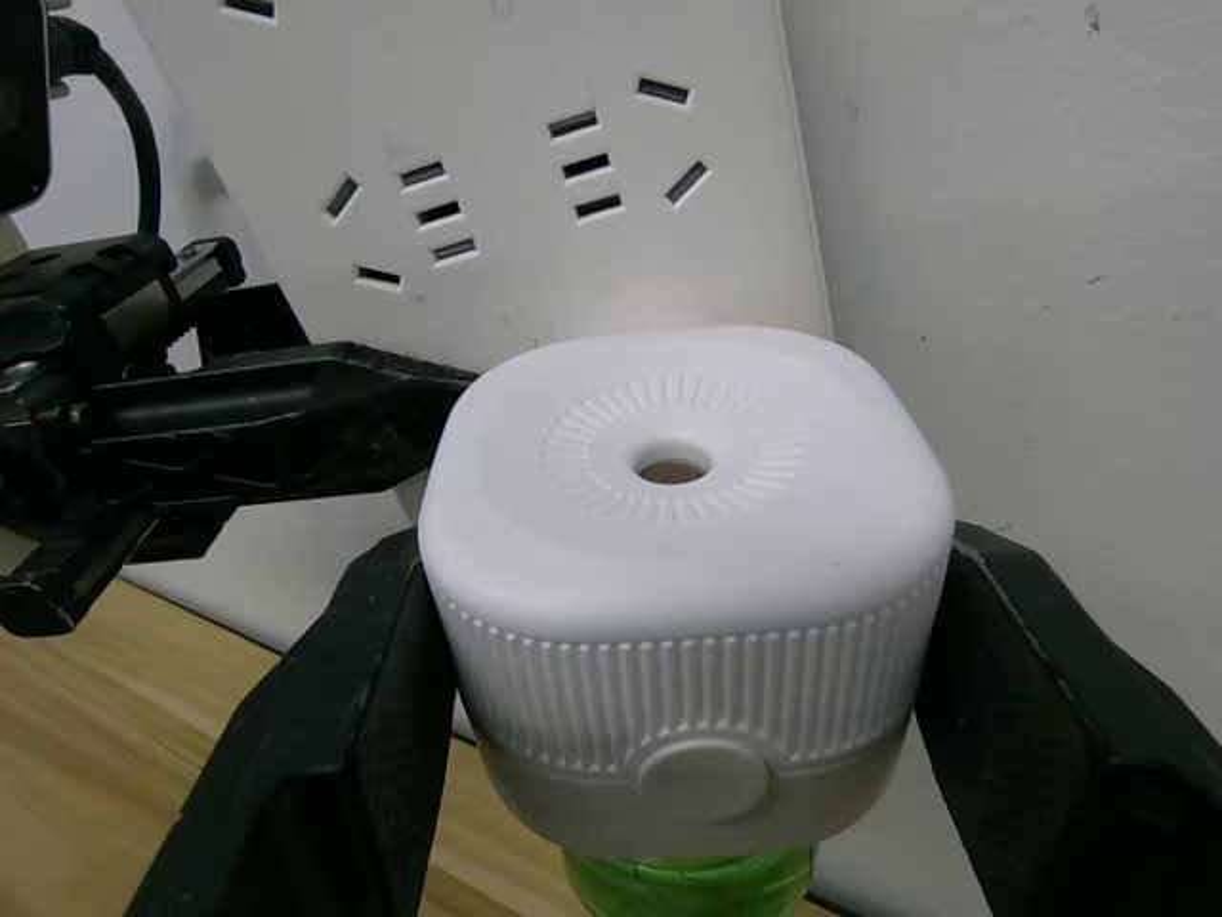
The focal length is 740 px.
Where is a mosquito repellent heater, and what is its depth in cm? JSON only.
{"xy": [684, 575], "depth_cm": 6.7}
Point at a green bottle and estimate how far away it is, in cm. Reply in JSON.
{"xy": [688, 887], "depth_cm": 9.3}
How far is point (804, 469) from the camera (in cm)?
8.0
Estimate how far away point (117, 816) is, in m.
0.371
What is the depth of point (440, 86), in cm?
10.1
